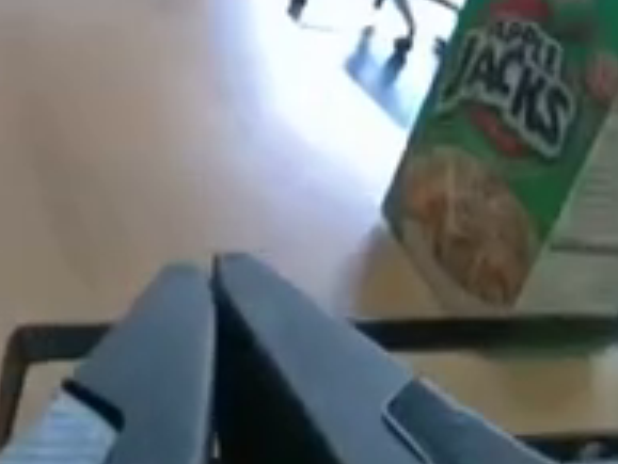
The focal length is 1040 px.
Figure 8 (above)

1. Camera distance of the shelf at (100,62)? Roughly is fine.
403 millimetres
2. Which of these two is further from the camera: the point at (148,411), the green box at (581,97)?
the green box at (581,97)
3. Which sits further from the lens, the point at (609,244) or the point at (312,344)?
the point at (609,244)
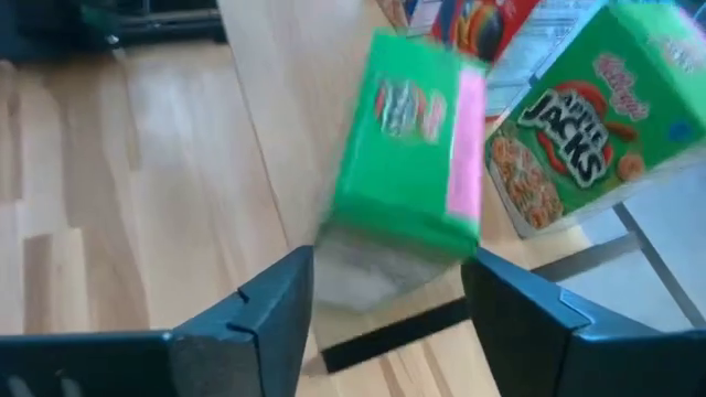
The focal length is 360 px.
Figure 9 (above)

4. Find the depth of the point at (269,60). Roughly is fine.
265 millimetres
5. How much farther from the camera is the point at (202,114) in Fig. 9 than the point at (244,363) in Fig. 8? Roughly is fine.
318 millimetres
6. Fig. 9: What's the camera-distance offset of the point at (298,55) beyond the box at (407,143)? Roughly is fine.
170 millimetres
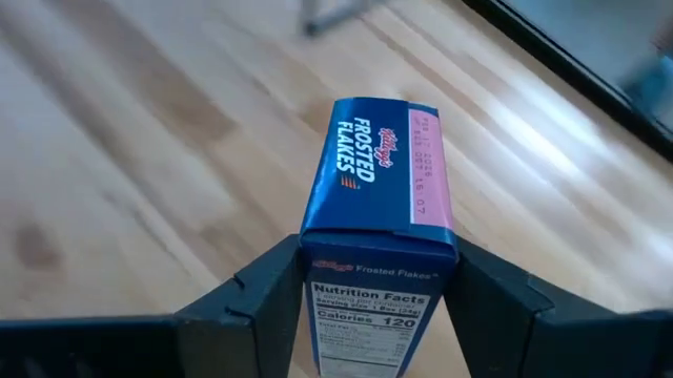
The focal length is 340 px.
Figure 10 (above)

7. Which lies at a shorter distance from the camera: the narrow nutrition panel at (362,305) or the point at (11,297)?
the narrow nutrition panel at (362,305)
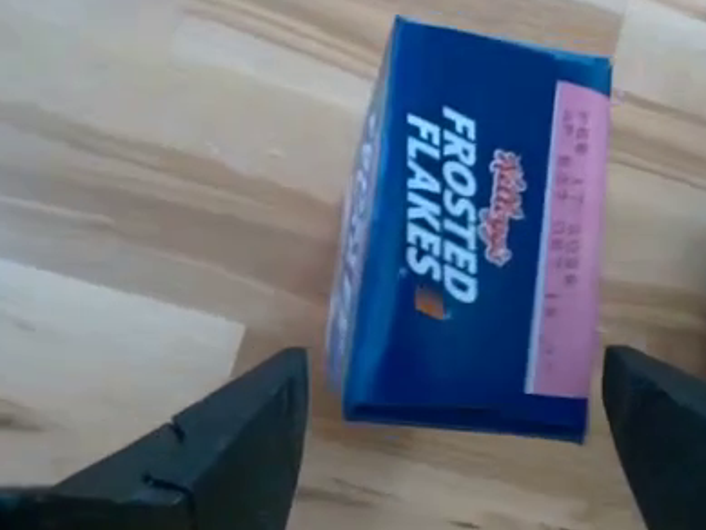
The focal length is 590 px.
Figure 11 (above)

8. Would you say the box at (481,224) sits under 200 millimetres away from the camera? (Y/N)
Y
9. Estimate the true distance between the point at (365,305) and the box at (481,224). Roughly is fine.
25 millimetres
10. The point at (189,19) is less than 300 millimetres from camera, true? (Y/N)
Y
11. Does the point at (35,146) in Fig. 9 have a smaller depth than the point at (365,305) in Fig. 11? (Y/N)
N
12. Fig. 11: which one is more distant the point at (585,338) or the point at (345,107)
the point at (345,107)
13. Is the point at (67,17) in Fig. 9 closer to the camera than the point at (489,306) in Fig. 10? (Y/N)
N
